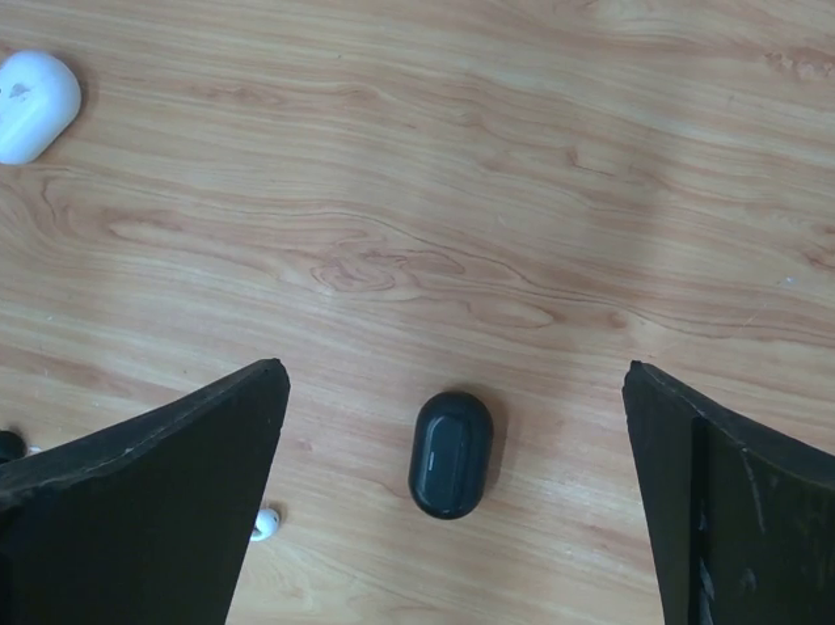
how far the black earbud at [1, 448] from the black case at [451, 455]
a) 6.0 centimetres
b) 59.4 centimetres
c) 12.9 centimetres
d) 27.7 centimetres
d) 27.7 centimetres
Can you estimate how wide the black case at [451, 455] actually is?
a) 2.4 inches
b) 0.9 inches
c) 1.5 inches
c) 1.5 inches
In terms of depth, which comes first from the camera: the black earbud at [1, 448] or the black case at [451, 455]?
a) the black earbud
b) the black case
b) the black case
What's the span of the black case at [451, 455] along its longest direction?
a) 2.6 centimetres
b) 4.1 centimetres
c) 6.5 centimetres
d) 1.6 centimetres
c) 6.5 centimetres
